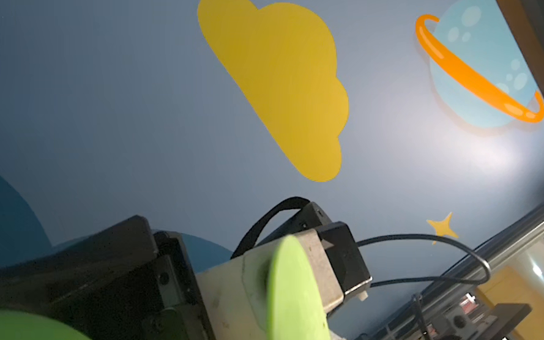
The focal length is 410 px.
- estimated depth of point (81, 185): 72.1 cm
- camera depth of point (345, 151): 73.2 cm
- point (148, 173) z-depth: 72.2 cm
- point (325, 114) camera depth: 70.7 cm
